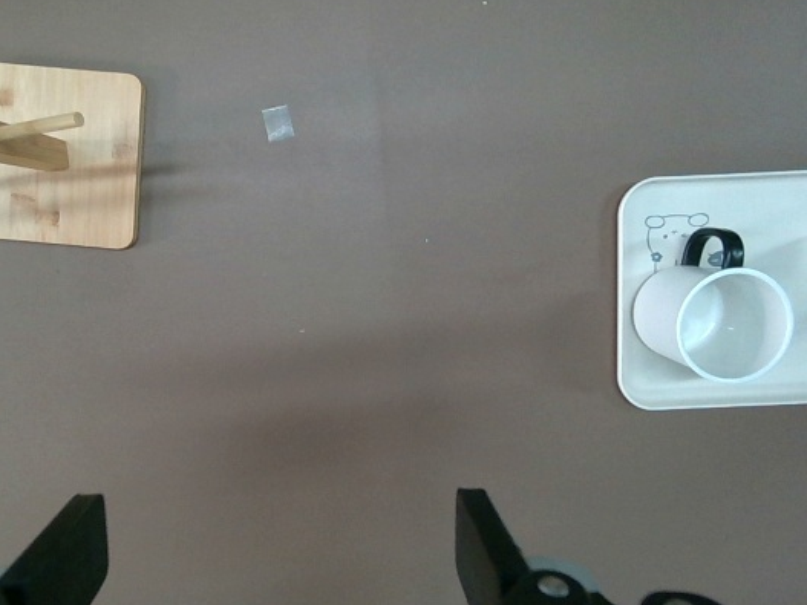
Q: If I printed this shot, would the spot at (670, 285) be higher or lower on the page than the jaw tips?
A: In the shot, the spot at (670, 285) appears higher than the jaw tips.
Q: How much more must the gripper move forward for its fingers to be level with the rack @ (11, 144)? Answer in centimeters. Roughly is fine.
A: Around 30 cm to go.
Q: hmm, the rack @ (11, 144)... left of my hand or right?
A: It's left for the rack @ (11, 144).
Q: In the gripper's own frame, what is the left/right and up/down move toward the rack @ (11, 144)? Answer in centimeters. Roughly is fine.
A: Move the gripper 23 cm left and 14 cm up.
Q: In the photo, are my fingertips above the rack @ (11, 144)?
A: No.
